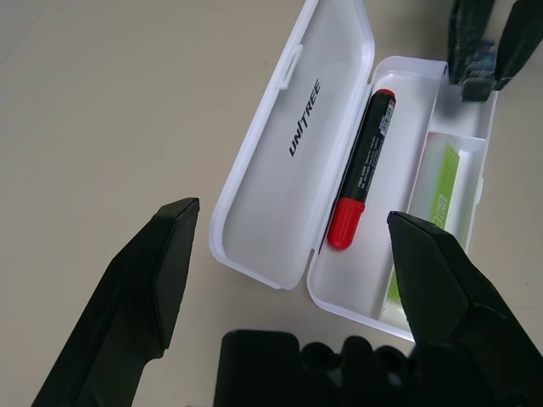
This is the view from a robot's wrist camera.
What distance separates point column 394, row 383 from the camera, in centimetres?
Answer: ~5.7 centimetres
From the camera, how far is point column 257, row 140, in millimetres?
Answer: ~159 millimetres
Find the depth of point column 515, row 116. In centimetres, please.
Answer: ~23.1 centimetres
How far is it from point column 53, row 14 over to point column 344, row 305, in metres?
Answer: ~0.495 metres
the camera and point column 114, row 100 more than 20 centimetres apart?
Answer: yes
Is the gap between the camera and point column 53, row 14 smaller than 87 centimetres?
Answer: yes
